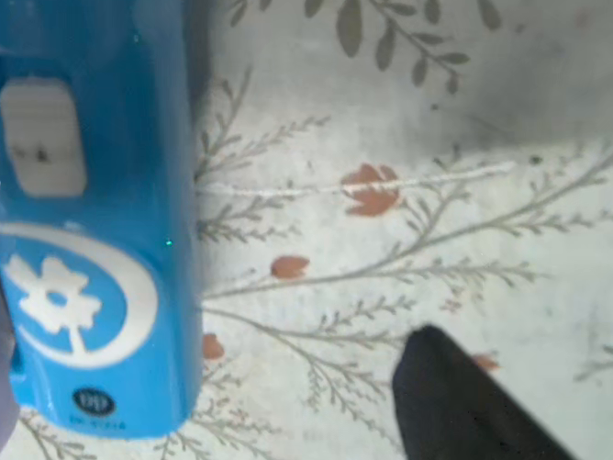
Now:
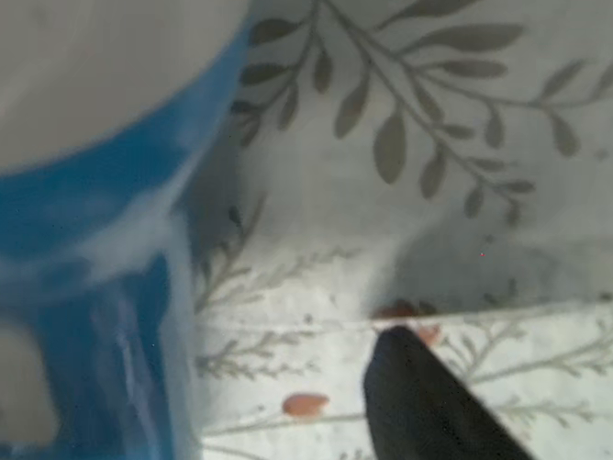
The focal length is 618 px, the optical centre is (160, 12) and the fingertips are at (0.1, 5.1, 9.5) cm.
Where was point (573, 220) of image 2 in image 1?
[502, 89]
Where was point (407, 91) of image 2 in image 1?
out of view
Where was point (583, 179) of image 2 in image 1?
[506, 51]
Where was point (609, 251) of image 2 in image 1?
[534, 116]
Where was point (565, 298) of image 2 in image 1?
[502, 162]
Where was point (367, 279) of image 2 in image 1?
[337, 145]
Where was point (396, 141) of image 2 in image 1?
[354, 19]
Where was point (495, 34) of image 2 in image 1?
out of view
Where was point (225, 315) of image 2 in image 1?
[220, 180]
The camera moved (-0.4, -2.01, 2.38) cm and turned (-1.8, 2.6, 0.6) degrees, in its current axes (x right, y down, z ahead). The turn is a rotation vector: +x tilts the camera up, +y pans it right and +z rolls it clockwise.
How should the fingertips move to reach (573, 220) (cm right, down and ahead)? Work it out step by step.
Same point in image 1: (502, 89)
Lens distortion: small
Without the rotation = (502, 89) rotated by (1.8, -2.6, -0.6) degrees = (466, 64)
Disparity in y = 64 − 220 = -156 px
Pixels from centre = 64 − 12 = 52 px
Depth = (focal length × move down − pixels from centre × move ahead) / disparity = (618 × (-2.01) − 52 × 2.38) / (-156) = (-1242.18 − 123.76) / (-156) = -1365.94 / (-156) = 8.8 cm
Right of the camera ≈ 6.0 cm
Down from the camera ≈ 2.7 cm
From the fingertips = (right, down, depth) − fingertips = (6.0, 2.7, 8.8) − (0.1, 5.1, 9.5) = (5.9, -2.4, -0.7) cm
Between the fingers? no
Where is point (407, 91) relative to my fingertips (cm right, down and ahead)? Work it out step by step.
Same point in image 1: out of view, so can't triangulate
Depth ≈ 8.6 cm
Right of the camera = (x − centre x) × depth / focal length = (407 − 160) × 8.6 / 618 = 3.4 cm
Down from the camera = (y − centre y) × depth / focal length = (91 − 12) × 8.6 / 618 = 1.1 cm
From the fingertips = (right, down, depth) − fingertips = (3.4, 1.1, 8.6) − (0.1, 5.1, 9.5) = (3.3, -4.0, -0.9) cm
Between the fingers? no
